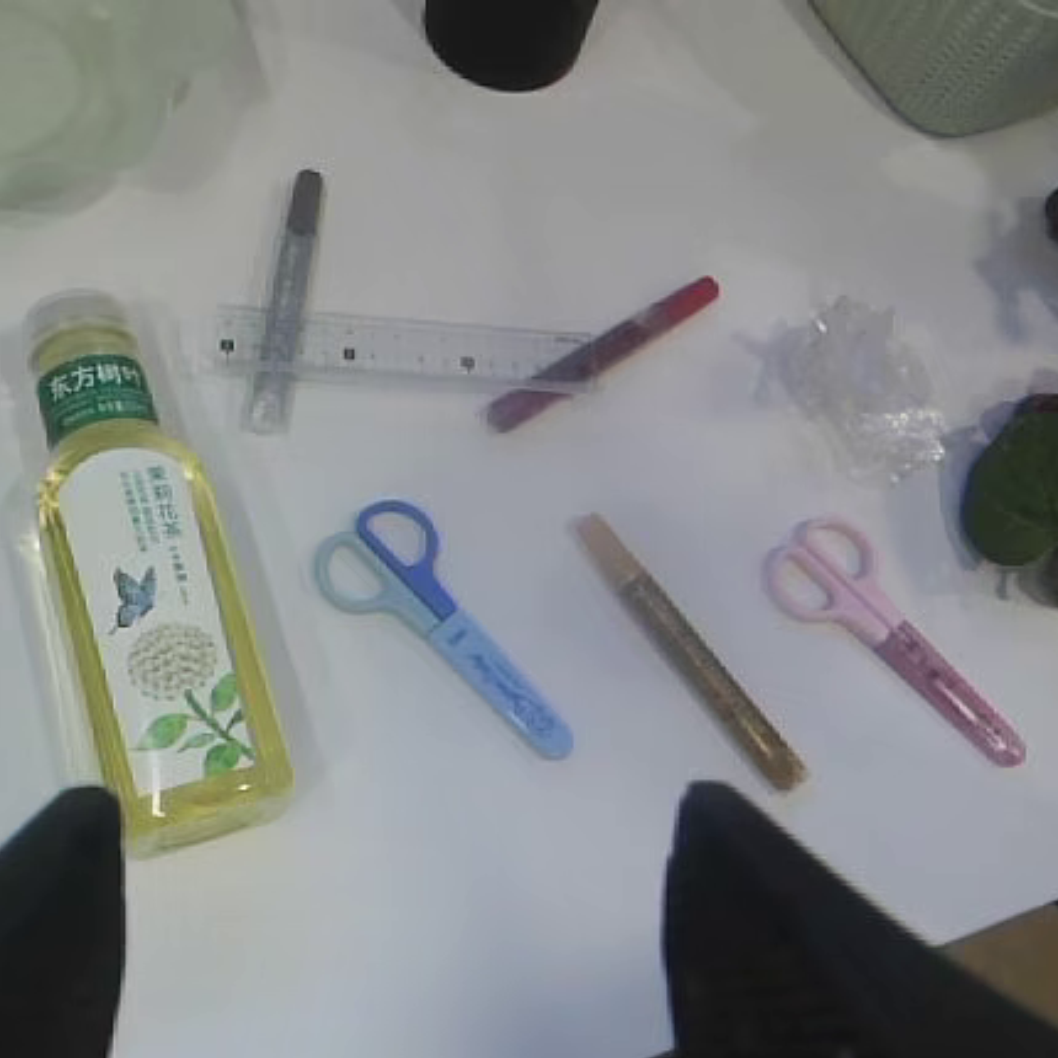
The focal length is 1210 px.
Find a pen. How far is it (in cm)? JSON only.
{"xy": [687, 653], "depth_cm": 47.0}
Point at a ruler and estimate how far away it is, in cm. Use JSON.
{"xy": [338, 345], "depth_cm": 50.7}
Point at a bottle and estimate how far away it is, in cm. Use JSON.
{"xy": [185, 727], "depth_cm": 37.8}
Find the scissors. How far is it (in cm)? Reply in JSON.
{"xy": [409, 591], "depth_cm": 46.7}
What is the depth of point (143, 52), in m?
0.541
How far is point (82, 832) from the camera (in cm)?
10.5
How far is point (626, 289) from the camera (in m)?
0.546
